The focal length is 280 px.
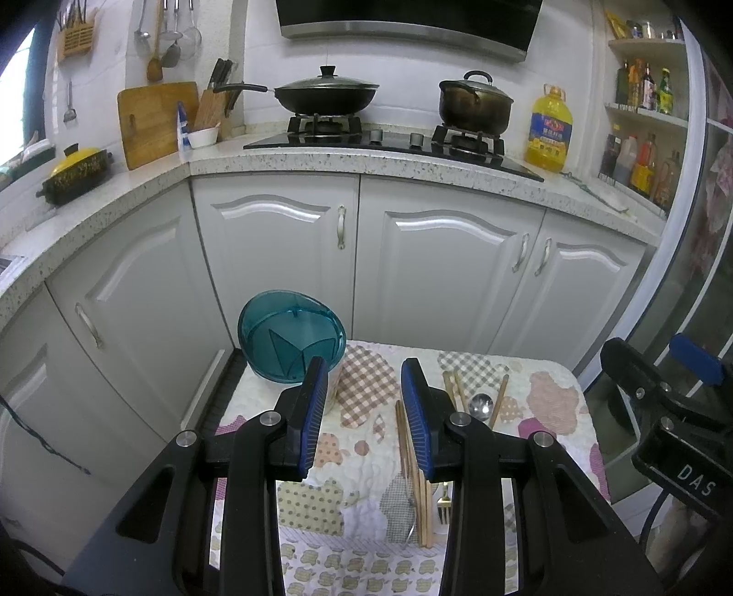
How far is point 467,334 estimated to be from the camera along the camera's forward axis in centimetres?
81.6

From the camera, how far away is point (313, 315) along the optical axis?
356 mm

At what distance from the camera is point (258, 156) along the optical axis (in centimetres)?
53.0

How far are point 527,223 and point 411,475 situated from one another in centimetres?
58.7

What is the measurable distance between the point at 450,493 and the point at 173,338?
729 millimetres

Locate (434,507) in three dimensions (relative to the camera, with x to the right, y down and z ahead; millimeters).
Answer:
(84, 244, 258)

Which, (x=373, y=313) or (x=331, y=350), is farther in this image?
(x=373, y=313)

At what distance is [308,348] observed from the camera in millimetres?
328

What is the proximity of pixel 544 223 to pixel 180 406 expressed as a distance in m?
1.10

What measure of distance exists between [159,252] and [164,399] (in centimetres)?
38.7

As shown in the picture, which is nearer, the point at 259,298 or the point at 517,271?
the point at 259,298

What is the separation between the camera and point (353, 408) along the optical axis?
1.228ft

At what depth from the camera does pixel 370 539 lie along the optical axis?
22.9 cm

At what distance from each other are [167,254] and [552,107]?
1.32 meters

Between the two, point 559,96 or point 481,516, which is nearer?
point 481,516

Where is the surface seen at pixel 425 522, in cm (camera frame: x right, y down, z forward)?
(7.2, 25.4, 24.2)

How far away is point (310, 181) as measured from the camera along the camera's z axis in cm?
58.1

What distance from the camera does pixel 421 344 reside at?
2.838 ft

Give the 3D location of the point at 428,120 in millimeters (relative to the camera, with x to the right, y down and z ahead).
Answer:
(257, -695, 918)

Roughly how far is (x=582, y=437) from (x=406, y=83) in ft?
3.88

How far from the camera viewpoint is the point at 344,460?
310mm

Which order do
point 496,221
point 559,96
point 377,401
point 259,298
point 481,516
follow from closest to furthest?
point 481,516
point 259,298
point 377,401
point 496,221
point 559,96

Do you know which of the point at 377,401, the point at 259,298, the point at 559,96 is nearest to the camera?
the point at 259,298
